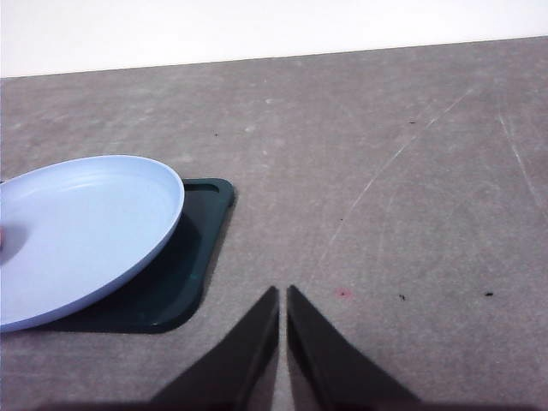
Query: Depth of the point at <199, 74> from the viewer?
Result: approx. 64.1 cm
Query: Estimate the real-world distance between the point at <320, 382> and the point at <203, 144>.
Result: approx. 39.6 cm
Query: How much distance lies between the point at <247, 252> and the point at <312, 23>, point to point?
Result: approx. 48.7 cm
